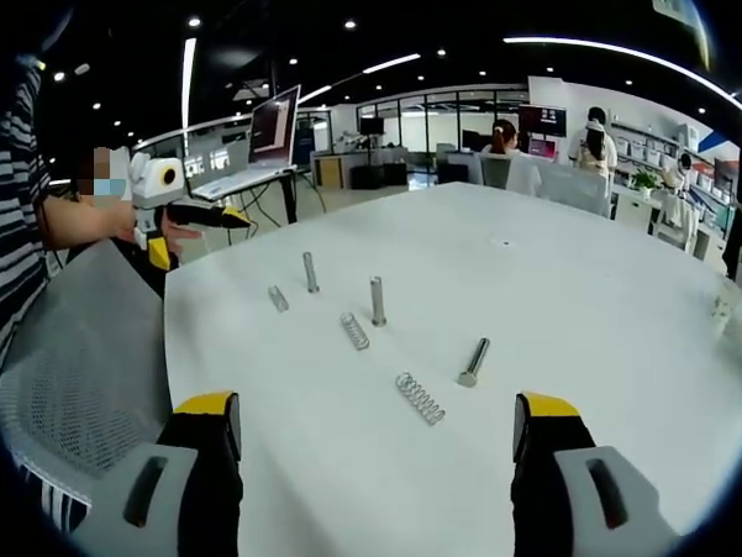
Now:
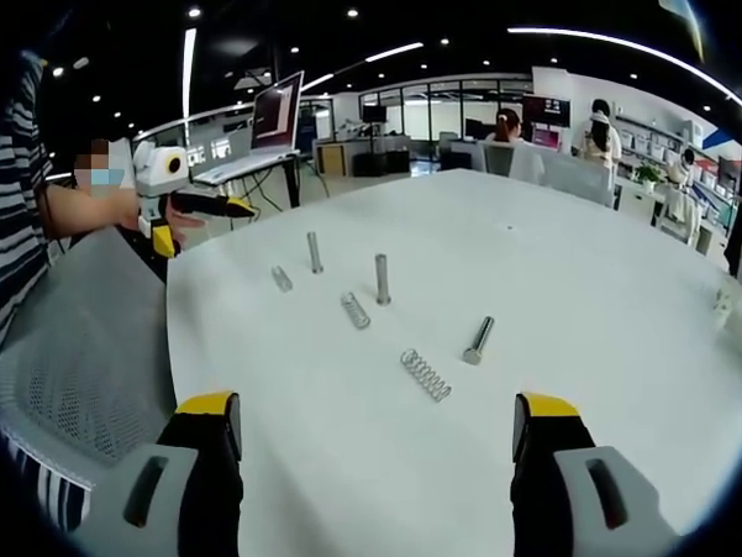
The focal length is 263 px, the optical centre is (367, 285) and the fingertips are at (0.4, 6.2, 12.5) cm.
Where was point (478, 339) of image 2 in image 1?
[473, 362]
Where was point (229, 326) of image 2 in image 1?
[226, 344]
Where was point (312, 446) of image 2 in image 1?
[311, 461]
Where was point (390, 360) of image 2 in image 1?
[386, 383]
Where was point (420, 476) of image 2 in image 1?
[415, 495]
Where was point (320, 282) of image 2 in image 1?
[316, 302]
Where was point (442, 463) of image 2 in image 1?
[437, 484]
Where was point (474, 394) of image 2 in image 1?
[469, 416]
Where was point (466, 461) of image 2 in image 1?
[460, 481]
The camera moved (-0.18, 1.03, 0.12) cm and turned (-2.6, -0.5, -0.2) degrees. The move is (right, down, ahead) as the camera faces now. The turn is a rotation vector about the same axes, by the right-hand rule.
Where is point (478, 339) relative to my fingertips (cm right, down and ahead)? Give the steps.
In image 1: (473, 362)
Lens distortion: too large to triangulate
Depth by eye ~ 22.1 cm
Right of the camera ~ 10.1 cm
Down from the camera ~ 5.0 cm
From the fingertips = (right, down, depth) - fingertips = (10.1, 5.0, 22.1) - (0.4, 6.2, 12.5) = (9.7, -1.2, 9.6) cm
Between the fingers? no
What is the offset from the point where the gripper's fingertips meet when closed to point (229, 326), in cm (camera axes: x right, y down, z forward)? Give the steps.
In image 1: (226, 344)
Lens distortion: too large to triangulate
Depth by eye ~ 27.9 cm
Right of the camera ~ -16.5 cm
Down from the camera ~ 5.0 cm
From the fingertips = (right, down, depth) - fingertips = (-16.5, 5.0, 27.9) - (0.4, 6.2, 12.5) = (-16.9, -1.2, 15.4) cm
Between the fingers? no
